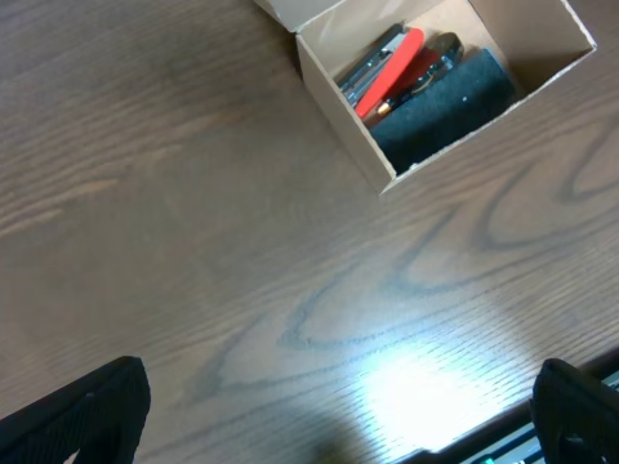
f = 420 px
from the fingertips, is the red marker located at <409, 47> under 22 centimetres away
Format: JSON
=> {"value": false}
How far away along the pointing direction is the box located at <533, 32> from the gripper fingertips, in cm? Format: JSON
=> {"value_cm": 33.3}
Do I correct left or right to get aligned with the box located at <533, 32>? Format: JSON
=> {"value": "right"}
